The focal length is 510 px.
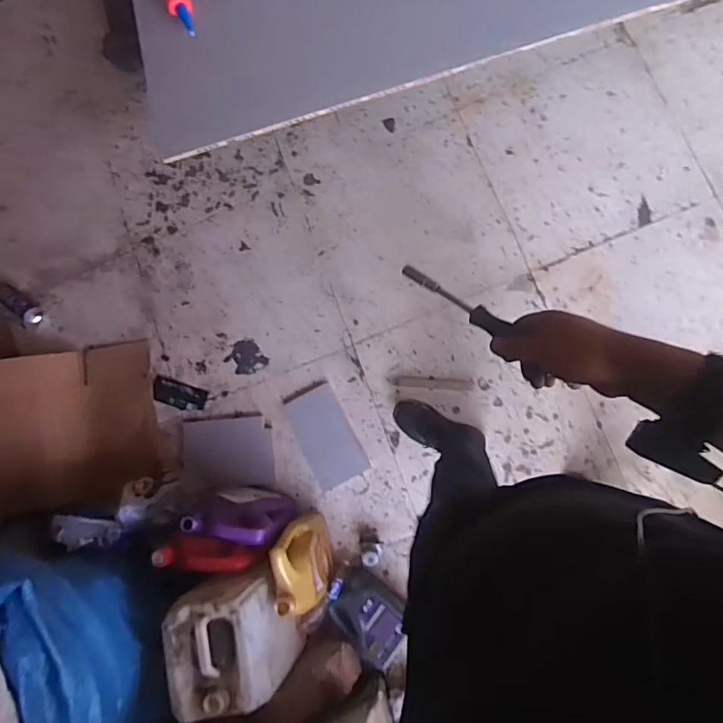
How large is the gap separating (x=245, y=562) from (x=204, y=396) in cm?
50.4

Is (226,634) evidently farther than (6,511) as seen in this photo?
No

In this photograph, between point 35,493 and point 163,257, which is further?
point 163,257

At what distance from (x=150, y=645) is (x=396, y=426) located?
0.82 metres

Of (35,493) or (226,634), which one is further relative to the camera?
(35,493)

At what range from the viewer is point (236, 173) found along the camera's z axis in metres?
1.59

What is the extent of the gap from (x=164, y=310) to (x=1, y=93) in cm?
94.5

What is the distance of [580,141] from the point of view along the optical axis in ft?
4.65

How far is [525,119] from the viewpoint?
1.45 metres

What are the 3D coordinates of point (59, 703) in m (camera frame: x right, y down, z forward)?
(-0.505, 0.576, 0.939)

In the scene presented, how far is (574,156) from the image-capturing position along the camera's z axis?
1424 millimetres

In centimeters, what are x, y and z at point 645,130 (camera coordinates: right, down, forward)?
(83.0, -67.5, 137.4)

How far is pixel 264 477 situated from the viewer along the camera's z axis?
1.49m

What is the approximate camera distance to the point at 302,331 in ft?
5.01

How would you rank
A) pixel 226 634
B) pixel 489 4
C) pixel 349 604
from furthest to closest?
pixel 489 4, pixel 349 604, pixel 226 634

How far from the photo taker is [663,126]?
53.69 inches

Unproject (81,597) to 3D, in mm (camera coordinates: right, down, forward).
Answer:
(-562, 476, 1111)

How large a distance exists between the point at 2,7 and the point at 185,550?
6.257ft

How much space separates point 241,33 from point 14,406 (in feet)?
3.95

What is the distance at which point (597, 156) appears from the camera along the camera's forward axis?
140.7 centimetres

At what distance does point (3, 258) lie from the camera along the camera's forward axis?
1649 millimetres

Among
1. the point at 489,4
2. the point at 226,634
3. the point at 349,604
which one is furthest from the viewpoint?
the point at 489,4

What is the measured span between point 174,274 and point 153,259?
0.263 ft
